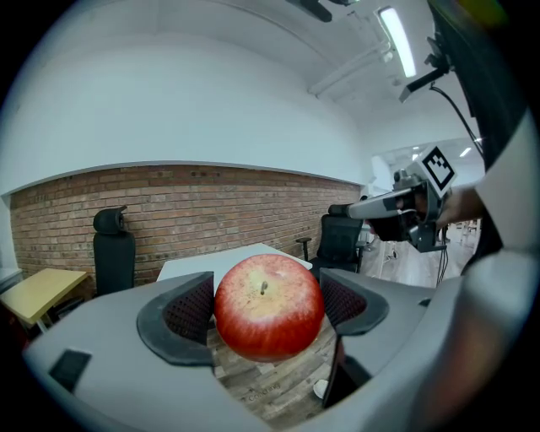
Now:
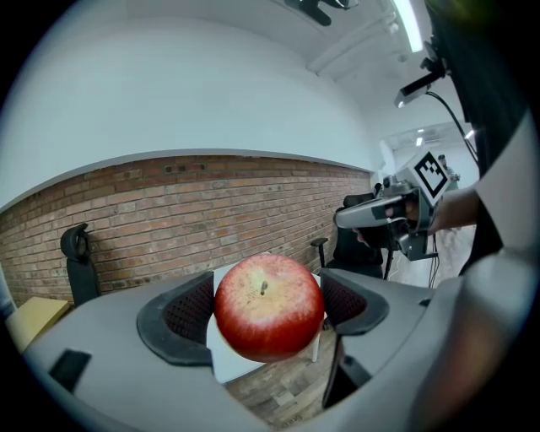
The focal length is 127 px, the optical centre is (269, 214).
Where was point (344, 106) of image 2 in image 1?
[340, 125]
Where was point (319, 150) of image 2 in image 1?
[309, 166]
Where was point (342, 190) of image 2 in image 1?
[329, 199]
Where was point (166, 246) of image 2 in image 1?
[186, 230]
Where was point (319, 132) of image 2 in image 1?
[311, 151]
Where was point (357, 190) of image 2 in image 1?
[345, 200]
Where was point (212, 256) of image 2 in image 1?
[219, 241]
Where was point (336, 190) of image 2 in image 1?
[323, 199]
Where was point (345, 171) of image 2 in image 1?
[334, 184]
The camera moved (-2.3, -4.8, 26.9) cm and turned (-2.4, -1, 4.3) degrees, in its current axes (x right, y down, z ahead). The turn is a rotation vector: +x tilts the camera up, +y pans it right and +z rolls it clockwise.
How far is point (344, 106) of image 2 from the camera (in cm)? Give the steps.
Match in image 1: (340, 125)
Lens distortion: too large to triangulate
Depth: about 150.9 cm
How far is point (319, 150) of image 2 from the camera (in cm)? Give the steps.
Match in image 1: (309, 166)
Lens distortion: too large to triangulate
Depth: about 105.2 cm
